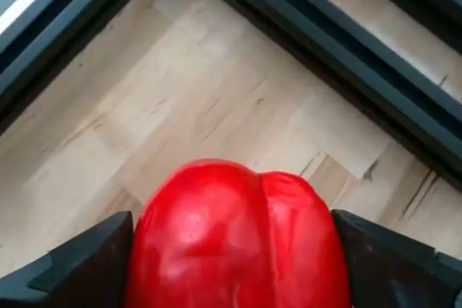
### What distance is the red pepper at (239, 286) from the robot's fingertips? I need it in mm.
around 28 mm

